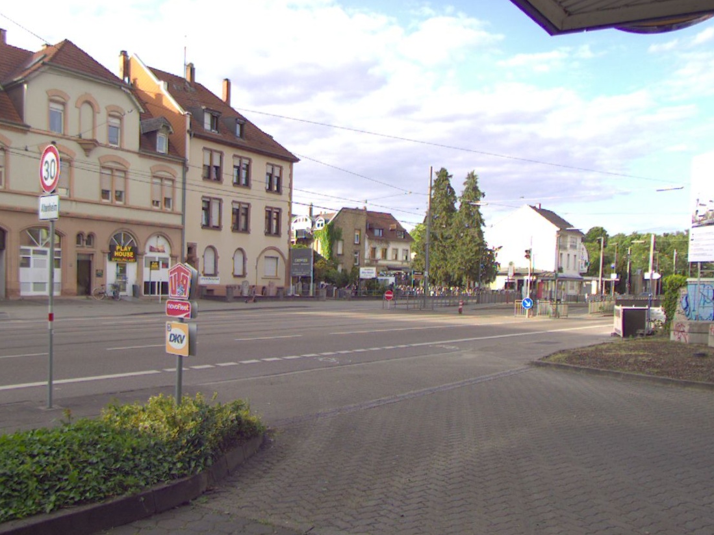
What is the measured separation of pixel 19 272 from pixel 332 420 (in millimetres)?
31777

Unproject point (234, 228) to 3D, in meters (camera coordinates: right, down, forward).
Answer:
(-9.40, -2.92, 48.33)

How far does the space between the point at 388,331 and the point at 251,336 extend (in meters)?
5.78

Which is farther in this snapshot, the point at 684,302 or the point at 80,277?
the point at 80,277

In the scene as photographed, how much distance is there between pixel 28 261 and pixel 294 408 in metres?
31.1

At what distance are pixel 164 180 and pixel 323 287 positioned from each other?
16.3 m

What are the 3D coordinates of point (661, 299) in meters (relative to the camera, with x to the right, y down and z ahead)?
(10.59, 1.16, 24.41)

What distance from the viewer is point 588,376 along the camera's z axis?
1213 centimetres

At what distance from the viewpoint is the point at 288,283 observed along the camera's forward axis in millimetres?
53233

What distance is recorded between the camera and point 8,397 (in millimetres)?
8585

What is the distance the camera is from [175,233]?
142 ft

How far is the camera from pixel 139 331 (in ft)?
59.6

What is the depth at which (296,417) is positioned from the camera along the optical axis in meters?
8.13

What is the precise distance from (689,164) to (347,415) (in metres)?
16.9

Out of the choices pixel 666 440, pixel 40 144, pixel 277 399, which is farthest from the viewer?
pixel 277 399

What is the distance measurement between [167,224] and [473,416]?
1475 inches

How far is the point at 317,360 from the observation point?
1414cm

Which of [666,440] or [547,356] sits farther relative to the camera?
[547,356]

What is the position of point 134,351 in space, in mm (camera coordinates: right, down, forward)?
(-5044, 1826, 13913)

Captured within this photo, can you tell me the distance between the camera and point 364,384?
1118cm

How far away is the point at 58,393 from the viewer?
27.9ft

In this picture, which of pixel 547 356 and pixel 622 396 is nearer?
pixel 622 396

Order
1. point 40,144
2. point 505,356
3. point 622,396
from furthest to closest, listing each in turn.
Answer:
point 505,356 > point 622,396 > point 40,144
